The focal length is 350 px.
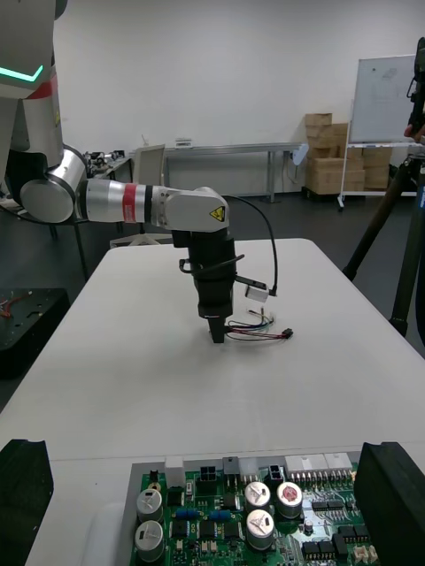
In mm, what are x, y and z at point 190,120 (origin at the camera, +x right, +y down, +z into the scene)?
(-233, -2276, 4821)

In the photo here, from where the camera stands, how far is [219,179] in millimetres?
5186

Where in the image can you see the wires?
[258,332]

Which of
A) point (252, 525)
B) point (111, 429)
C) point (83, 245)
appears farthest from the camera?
point (83, 245)

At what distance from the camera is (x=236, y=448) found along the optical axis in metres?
0.46

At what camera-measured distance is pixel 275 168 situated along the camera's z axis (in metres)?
5.17

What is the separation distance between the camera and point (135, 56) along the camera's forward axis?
14.719 ft

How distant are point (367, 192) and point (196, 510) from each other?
5.37 meters

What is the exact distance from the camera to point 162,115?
478.2 cm

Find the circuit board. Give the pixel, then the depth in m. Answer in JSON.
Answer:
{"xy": [266, 512], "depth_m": 0.232}

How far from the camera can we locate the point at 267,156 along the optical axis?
505.1cm

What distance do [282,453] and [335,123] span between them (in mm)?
5257

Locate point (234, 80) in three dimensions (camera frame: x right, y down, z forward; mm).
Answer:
(355, -2720, 4616)

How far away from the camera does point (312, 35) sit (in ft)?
14.51

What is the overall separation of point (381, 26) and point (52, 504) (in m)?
5.86

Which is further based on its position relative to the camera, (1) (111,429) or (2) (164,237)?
(2) (164,237)

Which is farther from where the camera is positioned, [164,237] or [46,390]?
[164,237]

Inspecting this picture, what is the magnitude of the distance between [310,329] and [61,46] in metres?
5.32

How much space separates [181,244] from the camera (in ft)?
2.04
